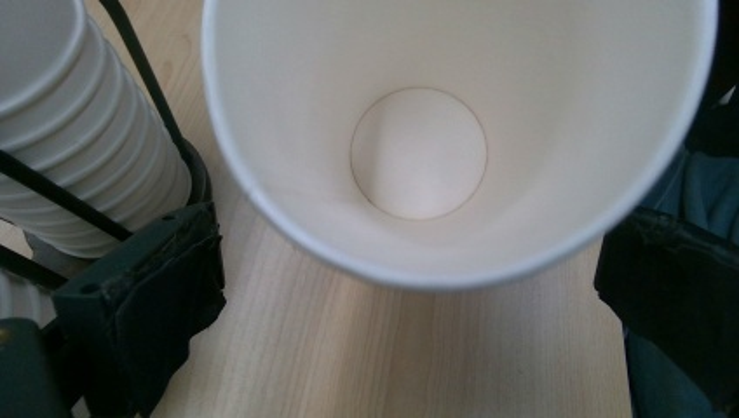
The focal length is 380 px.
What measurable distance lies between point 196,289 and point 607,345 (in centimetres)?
24.0

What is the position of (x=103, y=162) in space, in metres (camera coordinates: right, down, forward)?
(-0.117, -0.020, 0.164)

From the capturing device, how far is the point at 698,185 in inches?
10.66

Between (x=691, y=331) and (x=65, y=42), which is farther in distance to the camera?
(x=65, y=42)

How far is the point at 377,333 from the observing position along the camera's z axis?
0.219 meters

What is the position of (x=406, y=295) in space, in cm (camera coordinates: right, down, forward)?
(2.3, 5.2, 23.0)

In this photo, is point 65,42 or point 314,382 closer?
point 65,42

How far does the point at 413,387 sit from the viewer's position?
207 mm

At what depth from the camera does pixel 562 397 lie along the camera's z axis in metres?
0.210

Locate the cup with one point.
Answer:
[419, 164]

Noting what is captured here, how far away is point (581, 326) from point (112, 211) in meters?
0.268

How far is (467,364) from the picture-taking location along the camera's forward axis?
0.215m

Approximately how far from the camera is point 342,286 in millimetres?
230

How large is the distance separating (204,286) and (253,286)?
0.153 meters

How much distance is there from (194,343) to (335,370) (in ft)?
0.262

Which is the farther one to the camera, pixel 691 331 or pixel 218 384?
pixel 218 384

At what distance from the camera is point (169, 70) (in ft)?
0.970

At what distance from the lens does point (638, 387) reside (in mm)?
222
